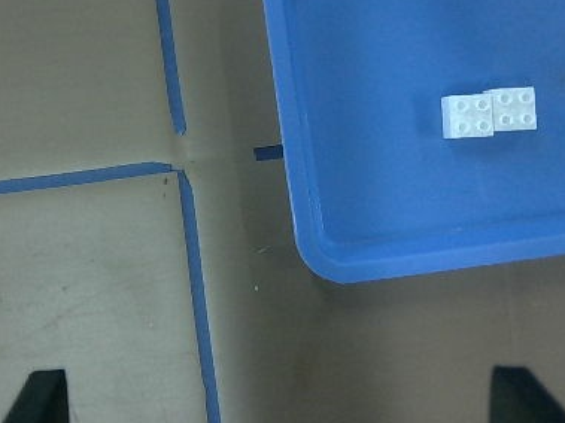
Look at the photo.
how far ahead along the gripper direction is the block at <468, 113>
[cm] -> 36.1
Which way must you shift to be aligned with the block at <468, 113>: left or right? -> right
